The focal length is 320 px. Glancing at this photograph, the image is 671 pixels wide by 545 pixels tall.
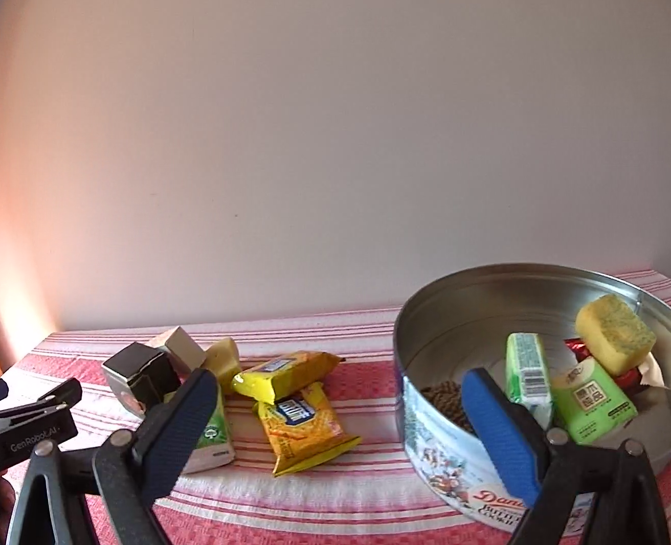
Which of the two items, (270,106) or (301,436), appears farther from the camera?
(270,106)

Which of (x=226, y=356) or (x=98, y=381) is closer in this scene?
(x=226, y=356)

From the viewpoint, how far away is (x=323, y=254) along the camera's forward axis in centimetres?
38.2

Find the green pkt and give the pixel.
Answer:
(210, 428)

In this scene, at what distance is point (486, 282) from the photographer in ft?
0.940

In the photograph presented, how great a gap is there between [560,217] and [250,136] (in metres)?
0.412

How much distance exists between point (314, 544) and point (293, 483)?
50mm

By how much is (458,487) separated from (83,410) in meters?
0.367

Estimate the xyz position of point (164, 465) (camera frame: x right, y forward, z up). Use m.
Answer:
(-0.047, 0.064, -0.052)

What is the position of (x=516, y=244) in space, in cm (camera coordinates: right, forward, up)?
(23.8, 36.4, 3.9)

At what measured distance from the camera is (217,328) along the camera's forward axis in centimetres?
40.7

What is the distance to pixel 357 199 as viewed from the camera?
354 mm

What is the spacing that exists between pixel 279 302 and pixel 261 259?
0.064 m

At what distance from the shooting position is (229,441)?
18.0 centimetres

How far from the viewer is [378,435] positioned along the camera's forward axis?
0.205m

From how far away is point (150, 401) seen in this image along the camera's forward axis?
202 millimetres

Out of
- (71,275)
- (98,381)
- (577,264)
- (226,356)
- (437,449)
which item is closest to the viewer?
(437,449)

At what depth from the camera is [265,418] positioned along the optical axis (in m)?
0.201
